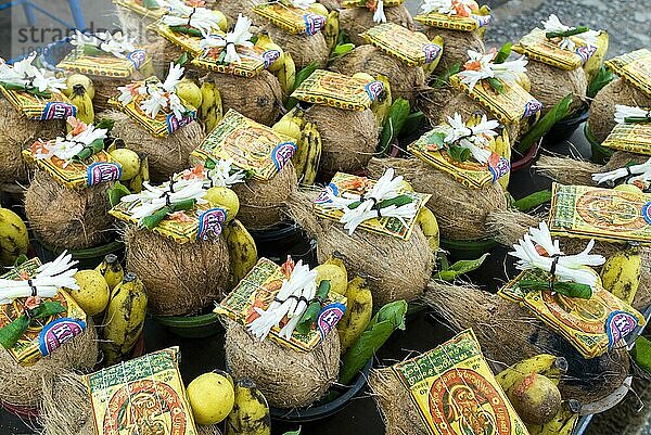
Q1. need width of the bright yellow fruit at <211, 398>
A1. 4.5 centimeters

Q2. What distance is there between the white flower string at <556, 258> and the banana bunch at <124, 319>?
A2. 41.8 centimeters

Q3. How long do you think the coconut at <525, 340> is?
A3. 20.8 centimeters

